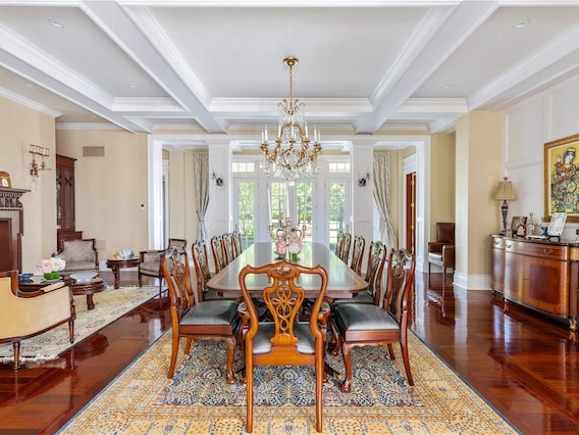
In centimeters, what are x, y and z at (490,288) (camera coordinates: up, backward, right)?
(-111, -518, 315)

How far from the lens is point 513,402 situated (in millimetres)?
2127

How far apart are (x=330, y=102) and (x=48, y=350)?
469cm

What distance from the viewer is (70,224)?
6.51 meters

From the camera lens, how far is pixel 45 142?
5467mm

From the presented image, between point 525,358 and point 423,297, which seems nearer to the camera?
point 525,358

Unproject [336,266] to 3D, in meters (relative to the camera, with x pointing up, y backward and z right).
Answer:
(-0.46, -3.12, 0.45)

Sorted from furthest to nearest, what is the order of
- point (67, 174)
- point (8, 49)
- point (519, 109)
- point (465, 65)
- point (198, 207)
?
1. point (198, 207)
2. point (67, 174)
3. point (519, 109)
4. point (465, 65)
5. point (8, 49)

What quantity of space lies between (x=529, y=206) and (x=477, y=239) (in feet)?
2.92

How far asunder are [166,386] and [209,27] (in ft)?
10.2

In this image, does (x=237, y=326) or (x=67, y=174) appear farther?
(x=67, y=174)

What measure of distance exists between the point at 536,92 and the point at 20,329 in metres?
6.15

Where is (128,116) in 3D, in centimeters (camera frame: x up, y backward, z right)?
(166, -549, -265)

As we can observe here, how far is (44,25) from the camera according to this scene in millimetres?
3081

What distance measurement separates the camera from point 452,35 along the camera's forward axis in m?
2.98

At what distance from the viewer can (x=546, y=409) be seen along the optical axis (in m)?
2.05

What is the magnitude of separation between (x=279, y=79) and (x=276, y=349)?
3.56 meters

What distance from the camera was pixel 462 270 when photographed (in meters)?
5.38

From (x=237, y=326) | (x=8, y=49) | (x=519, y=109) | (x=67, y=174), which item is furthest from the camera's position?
(x=67, y=174)

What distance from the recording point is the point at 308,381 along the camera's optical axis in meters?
2.41

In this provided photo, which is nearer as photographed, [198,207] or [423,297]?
[423,297]

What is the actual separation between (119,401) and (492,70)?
5.09 metres

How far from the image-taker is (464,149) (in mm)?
5326
